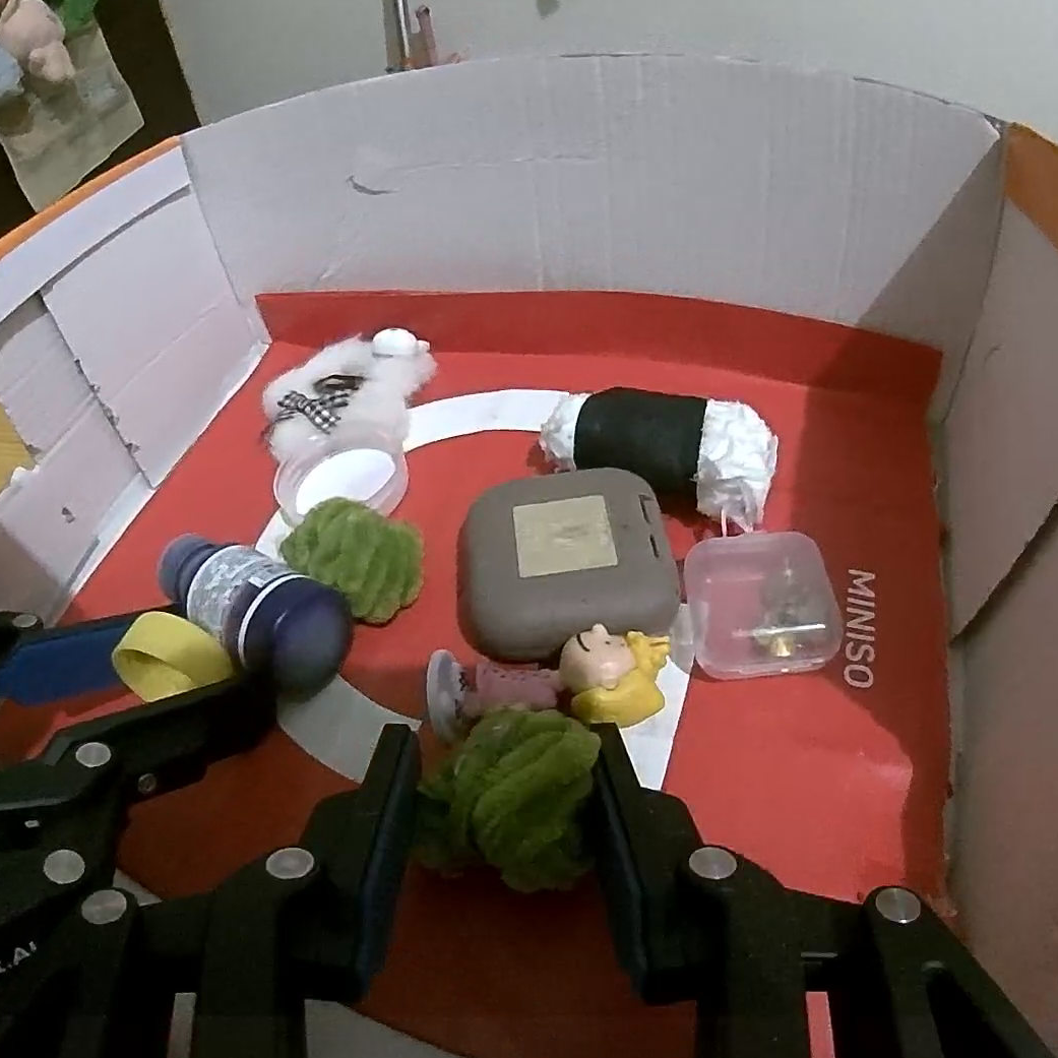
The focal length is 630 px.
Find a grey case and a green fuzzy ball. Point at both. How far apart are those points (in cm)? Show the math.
Grey case: pixel (564, 552), depth ≈ 13.9 cm
Green fuzzy ball: pixel (345, 543), depth ≈ 14.5 cm
Difference in the image plane ≈ 5.1 cm
Depth difference = 14.5 − 13.9 = 0.6 cm
Distance = √(difference in the image plane² + depth difference²) = √(5.1² + 0.6²) = 5.1 cm
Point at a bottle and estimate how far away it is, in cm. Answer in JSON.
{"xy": [276, 620], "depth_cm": 12.9}
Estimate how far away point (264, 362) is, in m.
0.241
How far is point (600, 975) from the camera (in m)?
0.098
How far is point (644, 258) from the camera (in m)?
0.170
